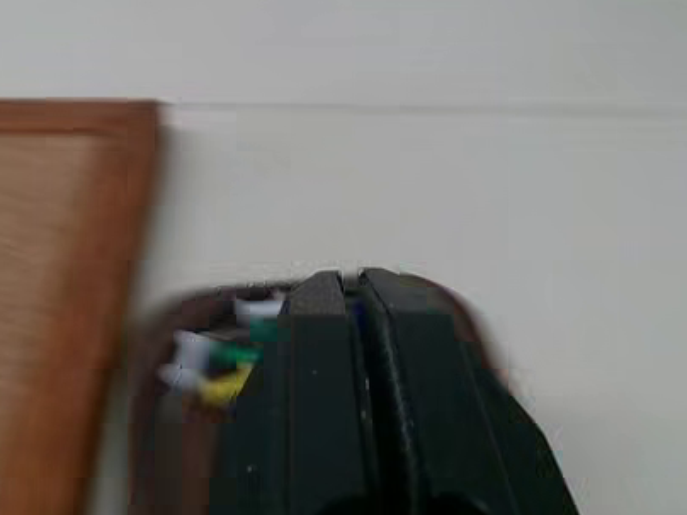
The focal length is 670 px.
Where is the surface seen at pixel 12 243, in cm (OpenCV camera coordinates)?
(-9.3, -0.4, 18.1)

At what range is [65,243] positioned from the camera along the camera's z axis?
0.182 metres

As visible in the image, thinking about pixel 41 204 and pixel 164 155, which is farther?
pixel 164 155

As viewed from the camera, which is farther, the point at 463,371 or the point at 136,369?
the point at 136,369

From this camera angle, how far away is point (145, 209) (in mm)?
199

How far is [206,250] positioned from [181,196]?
0.027 metres

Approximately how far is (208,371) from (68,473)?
0.039 metres

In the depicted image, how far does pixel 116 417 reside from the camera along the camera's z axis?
0.505 ft

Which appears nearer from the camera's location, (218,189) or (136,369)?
(136,369)

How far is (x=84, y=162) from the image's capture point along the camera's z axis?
0.683 ft

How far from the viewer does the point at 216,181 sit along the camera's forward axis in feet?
0.739

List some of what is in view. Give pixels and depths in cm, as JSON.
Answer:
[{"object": "blurred coloured pins", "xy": [218, 357], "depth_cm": 16.3}]

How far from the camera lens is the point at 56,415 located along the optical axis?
0.145m

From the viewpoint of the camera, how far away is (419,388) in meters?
0.067

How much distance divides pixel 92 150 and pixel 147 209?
0.034 m

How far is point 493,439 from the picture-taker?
64 mm

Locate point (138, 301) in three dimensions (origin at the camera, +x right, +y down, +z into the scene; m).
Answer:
(-0.057, 0.012, 0.184)
